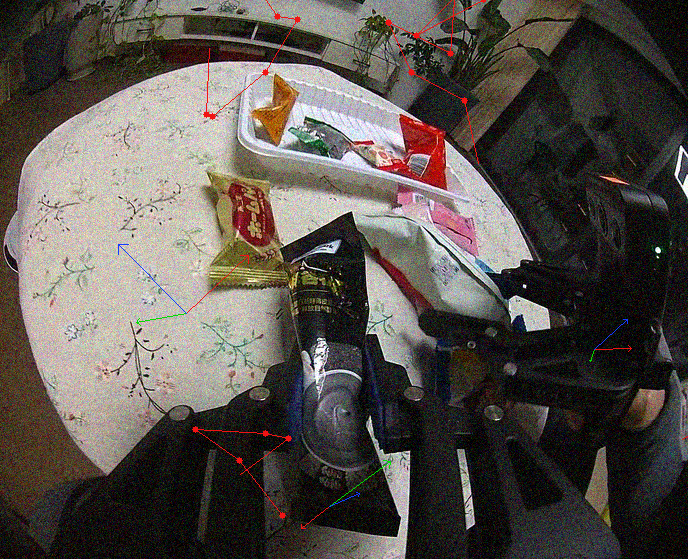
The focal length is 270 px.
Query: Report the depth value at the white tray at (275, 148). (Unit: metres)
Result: 0.180 m
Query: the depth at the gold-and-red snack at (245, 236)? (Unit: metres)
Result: 0.142 m
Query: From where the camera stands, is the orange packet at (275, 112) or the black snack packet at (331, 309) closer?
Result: the black snack packet
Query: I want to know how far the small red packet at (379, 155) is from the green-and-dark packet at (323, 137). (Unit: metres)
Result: 0.073 m
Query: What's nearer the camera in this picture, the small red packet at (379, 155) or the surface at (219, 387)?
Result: the surface at (219, 387)
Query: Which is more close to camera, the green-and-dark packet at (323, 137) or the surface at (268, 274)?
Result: the surface at (268, 274)
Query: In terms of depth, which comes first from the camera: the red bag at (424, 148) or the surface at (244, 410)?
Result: the surface at (244, 410)
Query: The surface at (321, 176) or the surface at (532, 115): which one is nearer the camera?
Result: the surface at (321, 176)
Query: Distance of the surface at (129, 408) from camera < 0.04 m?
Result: nope
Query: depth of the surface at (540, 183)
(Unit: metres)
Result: 2.045 m
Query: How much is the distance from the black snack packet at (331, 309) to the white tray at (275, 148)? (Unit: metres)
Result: 0.136 m
